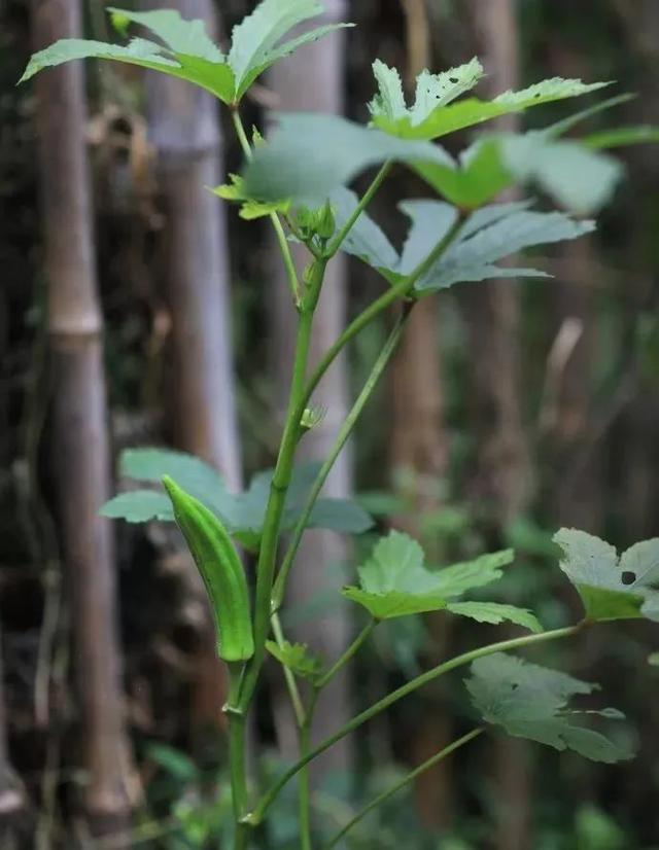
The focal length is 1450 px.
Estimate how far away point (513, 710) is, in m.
0.963
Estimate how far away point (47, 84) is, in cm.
134.9
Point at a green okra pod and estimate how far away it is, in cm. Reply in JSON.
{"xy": [216, 572], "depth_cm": 93.4}
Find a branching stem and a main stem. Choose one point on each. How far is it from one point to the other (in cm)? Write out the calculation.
Branching stem: pixel (407, 692), depth ≈ 91.1 cm
Main stem: pixel (280, 486), depth ≈ 90.7 cm
Difference in the image plane ≈ 15.2 cm
Depth difference = 91.1 − 90.7 = 0.4 cm
Total distance = √(difference in the image plane² + depth difference²) = √(15.2² + 0.4²) = 15.2 cm
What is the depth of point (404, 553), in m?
1.027
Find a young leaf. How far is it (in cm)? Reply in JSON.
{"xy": [462, 111], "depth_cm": 78.5}
